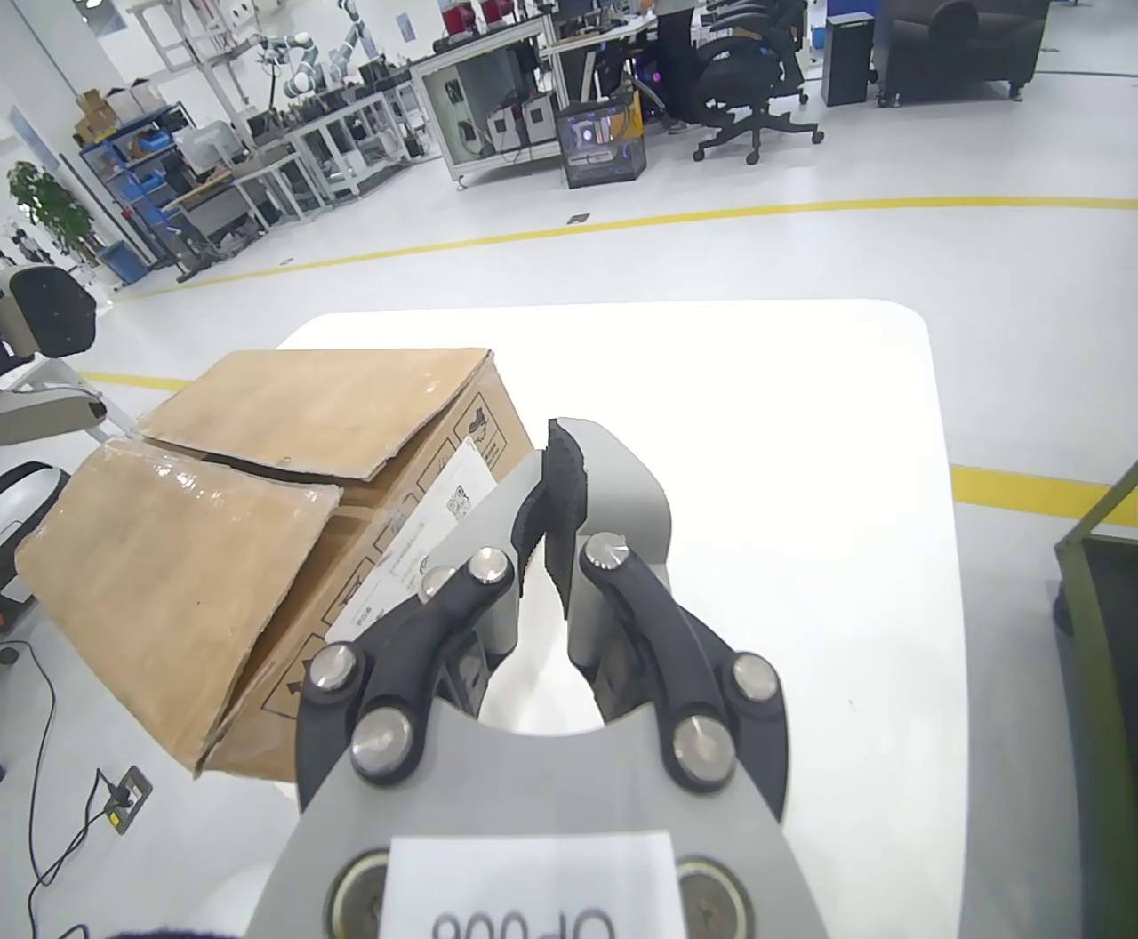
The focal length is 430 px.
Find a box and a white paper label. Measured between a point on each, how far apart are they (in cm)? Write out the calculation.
Box: pixel (199, 556), depth ≈ 21.2 cm
White paper label: pixel (582, 885), depth ≈ 4.5 cm
Gap in the image plane ≈ 18.3 cm
Depth gap = 21.2 − 4.5 = 16.7 cm
Distance = √(gap in the image plane² + depth gap²) = √(18.3² + 16.7²) = 24.8 cm
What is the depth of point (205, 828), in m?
0.831
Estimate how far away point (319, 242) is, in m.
3.583
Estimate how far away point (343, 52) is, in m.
3.976
